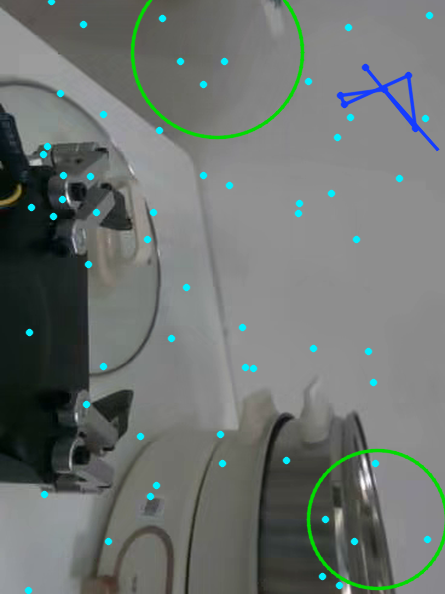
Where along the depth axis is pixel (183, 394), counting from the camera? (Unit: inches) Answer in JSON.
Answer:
{"value_in": 21.1}
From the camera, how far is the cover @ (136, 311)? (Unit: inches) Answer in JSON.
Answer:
{"value_in": 18.1}
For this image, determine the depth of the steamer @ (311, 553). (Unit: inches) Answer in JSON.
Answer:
{"value_in": 10.7}
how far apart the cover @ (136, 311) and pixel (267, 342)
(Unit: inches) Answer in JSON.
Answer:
{"value_in": 12.0}
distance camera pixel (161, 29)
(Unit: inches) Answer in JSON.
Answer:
{"value_in": 29.5}
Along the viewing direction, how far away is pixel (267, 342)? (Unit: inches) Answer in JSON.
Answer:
{"value_in": 27.5}
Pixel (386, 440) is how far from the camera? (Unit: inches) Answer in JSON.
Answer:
{"value_in": 24.9}
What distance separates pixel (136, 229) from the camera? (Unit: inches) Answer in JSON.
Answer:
{"value_in": 14.5}
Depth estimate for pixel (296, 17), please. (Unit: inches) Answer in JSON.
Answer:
{"value_in": 26.1}
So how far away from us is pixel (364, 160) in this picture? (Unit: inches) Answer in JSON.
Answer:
{"value_in": 24.9}
